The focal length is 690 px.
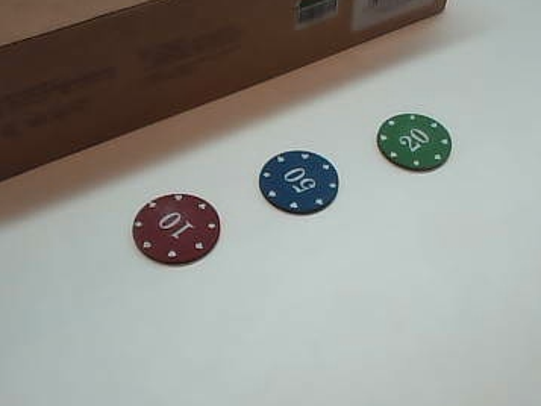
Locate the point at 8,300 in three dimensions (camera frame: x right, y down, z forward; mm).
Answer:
(-107, 41, 291)

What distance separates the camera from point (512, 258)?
0.308m

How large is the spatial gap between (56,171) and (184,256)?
7.9 centimetres

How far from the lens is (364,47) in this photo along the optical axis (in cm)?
39.8

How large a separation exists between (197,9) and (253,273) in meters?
0.124

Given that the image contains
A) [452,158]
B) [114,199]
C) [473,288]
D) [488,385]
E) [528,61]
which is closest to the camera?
[488,385]

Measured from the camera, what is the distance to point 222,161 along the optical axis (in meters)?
0.342

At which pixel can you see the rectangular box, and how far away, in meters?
[162, 21], 0.320 meters

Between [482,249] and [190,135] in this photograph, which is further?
[190,135]

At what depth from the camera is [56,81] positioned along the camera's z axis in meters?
0.312

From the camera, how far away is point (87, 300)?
29.1 cm

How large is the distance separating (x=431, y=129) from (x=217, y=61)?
11.4 cm

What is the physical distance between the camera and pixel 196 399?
264 mm

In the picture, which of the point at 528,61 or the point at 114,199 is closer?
the point at 114,199

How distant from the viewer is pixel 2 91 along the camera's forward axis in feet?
0.987

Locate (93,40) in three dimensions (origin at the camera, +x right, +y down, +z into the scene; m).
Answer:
(-0.075, -0.069, 0.308)

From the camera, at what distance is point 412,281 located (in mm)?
299
